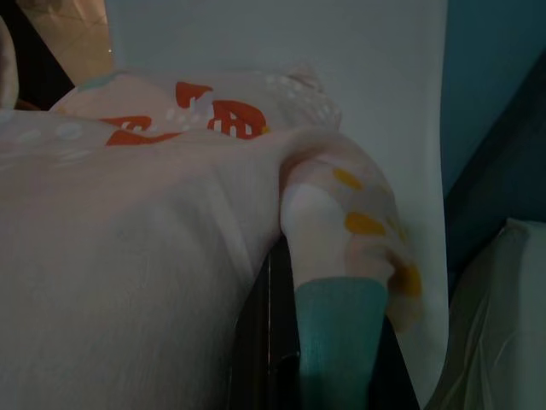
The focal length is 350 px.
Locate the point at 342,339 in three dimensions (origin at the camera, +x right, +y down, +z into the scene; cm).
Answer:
(1.3, 2.5, 6.3)

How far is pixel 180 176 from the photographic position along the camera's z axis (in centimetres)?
10.0

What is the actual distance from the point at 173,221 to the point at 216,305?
2.4 centimetres

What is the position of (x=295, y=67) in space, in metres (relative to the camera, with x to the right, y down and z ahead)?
(0.026, -0.156, 0.403)

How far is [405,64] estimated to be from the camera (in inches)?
15.44

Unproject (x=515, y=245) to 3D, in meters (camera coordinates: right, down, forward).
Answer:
(0.323, 0.058, 0.458)

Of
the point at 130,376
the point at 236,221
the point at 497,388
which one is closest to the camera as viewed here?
the point at 130,376

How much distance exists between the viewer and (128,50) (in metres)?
0.399

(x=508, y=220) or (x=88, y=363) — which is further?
(x=508, y=220)

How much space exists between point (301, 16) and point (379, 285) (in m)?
0.380

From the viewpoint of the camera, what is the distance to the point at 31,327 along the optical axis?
2.70 inches

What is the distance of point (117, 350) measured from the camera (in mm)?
66

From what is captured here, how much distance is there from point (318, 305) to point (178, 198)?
4.8 cm

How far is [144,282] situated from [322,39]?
383mm

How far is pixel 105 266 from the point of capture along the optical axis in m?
0.076

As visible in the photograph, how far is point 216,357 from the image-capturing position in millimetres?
73

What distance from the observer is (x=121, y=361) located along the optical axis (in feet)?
0.215

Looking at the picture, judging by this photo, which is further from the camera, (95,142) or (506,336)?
(506,336)

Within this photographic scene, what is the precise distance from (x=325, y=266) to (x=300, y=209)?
19mm

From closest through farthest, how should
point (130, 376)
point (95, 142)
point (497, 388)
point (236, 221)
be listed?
point (130, 376), point (236, 221), point (95, 142), point (497, 388)

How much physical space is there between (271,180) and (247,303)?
3.9 centimetres

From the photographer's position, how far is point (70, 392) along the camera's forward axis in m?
0.063
